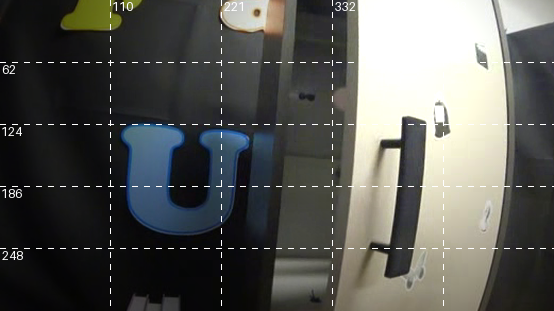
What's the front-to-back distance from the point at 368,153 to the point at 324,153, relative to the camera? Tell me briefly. 18.0 inches behind.
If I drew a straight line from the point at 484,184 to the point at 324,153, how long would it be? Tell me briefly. About 14.8 inches, straight-line.
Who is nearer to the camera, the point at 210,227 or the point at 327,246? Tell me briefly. The closer one is the point at 327,246.
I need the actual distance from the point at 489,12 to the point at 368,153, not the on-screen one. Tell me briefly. It's about 17.1 inches.
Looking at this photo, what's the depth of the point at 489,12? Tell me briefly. Somewhere near 17.5 inches.
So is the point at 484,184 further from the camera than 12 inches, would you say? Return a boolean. True
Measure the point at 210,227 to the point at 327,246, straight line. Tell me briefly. ~12.1 inches
